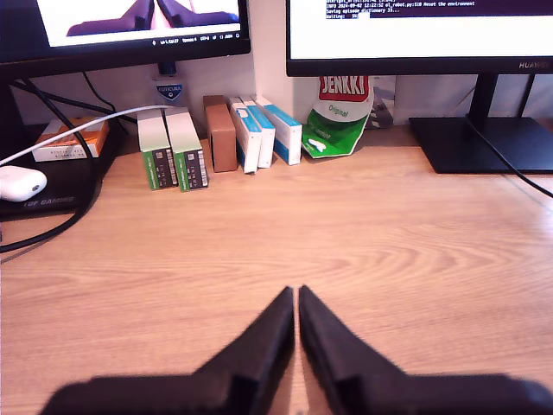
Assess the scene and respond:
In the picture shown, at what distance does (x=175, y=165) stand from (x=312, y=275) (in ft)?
0.671

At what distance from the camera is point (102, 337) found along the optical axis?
0.273 m

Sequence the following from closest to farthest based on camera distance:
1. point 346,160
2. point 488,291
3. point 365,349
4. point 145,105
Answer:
point 365,349
point 488,291
point 346,160
point 145,105

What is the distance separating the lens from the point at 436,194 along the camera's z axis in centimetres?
43.5

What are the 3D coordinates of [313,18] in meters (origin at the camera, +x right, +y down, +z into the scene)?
(0.029, -0.214, 0.427)

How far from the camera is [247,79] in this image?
1.885 ft

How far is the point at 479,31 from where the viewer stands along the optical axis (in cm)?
42.9

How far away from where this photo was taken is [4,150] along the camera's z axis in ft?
1.544

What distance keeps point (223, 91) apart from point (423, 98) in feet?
1.004

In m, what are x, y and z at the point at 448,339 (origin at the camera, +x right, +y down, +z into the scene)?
(0.110, 0.084, 0.267)

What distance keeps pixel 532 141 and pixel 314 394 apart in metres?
0.565

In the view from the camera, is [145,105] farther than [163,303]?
Yes

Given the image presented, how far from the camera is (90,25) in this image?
1.331ft

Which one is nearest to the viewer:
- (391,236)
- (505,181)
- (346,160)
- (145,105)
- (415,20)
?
(391,236)

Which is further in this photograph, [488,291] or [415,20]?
[415,20]

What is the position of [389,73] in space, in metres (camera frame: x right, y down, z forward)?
(0.120, -0.165, 0.457)

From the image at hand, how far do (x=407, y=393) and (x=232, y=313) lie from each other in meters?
0.247

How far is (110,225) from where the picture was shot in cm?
39.0

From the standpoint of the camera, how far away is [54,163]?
463mm

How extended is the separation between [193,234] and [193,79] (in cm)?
28.7

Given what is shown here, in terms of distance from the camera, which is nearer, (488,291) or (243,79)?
(488,291)

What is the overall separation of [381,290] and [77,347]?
22.2 centimetres

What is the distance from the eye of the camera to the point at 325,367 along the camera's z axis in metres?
0.082
